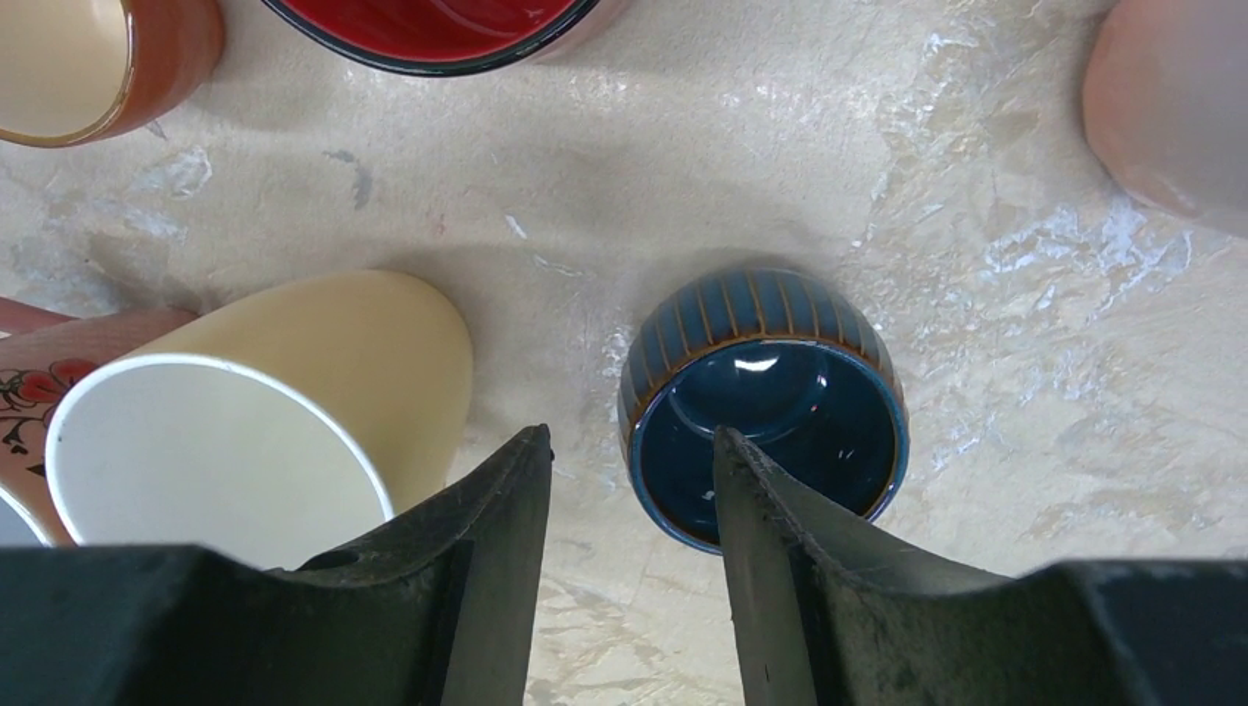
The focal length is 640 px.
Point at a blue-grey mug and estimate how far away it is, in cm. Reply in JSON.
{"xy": [755, 383], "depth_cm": 22.8}
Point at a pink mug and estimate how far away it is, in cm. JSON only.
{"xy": [58, 346], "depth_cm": 18.1}
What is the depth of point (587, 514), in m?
0.266
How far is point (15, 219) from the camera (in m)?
0.224
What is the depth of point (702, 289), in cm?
19.0
